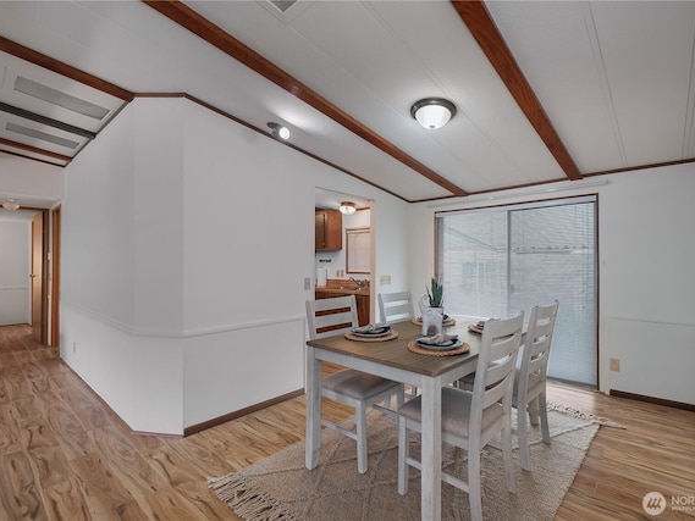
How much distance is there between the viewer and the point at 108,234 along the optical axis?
119 inches

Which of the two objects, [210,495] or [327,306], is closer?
[210,495]

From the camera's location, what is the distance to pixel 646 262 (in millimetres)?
2931

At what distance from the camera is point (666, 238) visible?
9.33 feet

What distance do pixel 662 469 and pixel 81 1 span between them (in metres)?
4.05

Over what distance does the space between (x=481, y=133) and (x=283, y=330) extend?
2357 millimetres

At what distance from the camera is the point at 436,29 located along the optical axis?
1.71m

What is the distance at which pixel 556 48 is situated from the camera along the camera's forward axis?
172 cm

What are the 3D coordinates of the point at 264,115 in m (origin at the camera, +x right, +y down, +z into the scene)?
(-0.64, -1.13, 2.74)

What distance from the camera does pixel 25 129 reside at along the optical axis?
337 centimetres

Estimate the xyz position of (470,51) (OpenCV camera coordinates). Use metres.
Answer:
(0.66, -1.11, 1.82)

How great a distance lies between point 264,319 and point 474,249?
8.54 feet

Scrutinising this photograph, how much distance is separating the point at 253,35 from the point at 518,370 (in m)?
2.46

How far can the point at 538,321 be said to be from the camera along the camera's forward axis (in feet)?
6.99

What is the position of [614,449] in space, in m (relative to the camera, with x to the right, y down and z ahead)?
(1.78, 1.26, 2.24)

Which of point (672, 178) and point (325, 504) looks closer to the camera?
point (325, 504)

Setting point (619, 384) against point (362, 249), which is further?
point (362, 249)

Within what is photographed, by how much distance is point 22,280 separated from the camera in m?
6.95

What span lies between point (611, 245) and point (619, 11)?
2.27 m

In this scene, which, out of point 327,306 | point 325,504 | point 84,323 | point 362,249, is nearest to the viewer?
point 325,504

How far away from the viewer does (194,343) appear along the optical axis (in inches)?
103

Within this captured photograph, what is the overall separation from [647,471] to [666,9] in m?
2.44

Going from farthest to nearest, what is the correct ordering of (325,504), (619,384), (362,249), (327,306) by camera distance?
(362,249) > (619,384) > (327,306) > (325,504)
